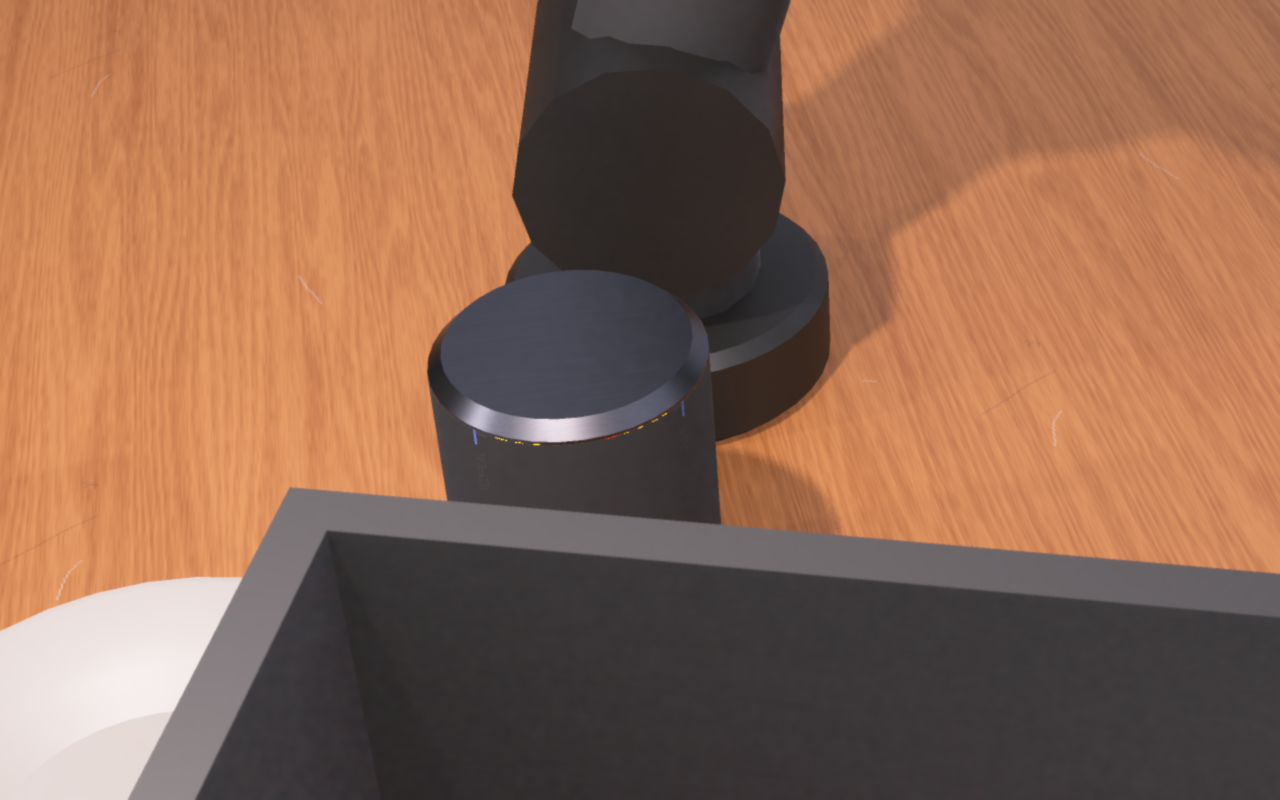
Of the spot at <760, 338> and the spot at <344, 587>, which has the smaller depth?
spot at <344, 587>

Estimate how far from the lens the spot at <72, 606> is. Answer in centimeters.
68.1

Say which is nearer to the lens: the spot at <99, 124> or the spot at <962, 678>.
spot at <962, 678>

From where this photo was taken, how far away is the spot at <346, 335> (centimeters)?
81.7

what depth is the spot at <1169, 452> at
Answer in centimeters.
73.4

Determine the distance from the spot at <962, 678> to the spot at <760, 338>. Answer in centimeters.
36.6

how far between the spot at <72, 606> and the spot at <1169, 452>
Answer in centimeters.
33.5

